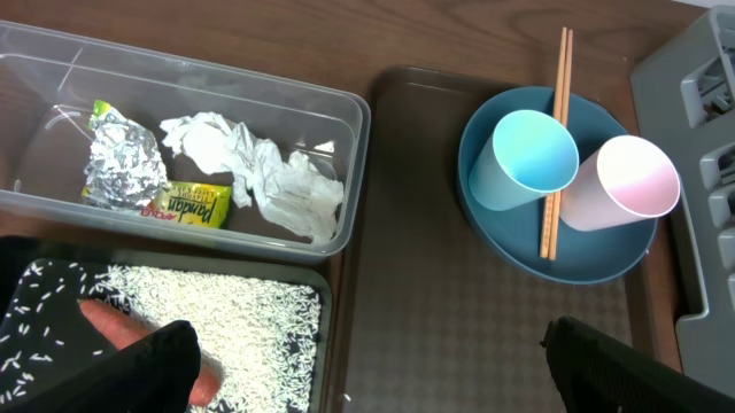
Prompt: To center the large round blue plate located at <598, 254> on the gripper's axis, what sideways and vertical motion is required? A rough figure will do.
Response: Right by 223 millimeters, down by 128 millimeters.

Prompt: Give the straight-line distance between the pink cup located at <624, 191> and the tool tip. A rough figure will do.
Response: Around 365 millimeters.

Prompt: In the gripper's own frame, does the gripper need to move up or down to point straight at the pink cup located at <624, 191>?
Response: Down.

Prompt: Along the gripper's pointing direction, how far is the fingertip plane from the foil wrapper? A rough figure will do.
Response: Around 237 millimeters.

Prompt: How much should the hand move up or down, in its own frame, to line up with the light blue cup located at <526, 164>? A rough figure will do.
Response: Down by 49 millimeters.

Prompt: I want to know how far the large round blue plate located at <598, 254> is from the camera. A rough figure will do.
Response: Around 361 millimeters.

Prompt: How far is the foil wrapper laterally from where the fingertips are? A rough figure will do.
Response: Left by 215 millimeters.

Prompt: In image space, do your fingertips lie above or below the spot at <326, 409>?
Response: Above.

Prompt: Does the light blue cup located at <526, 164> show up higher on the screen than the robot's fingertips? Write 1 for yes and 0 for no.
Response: 1.

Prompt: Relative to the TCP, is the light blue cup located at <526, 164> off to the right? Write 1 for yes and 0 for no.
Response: 1

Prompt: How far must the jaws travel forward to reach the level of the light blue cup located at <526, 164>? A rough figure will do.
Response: Around 271 millimeters.

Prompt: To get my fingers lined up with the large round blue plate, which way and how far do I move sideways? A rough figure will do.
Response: Right by 223 millimeters.

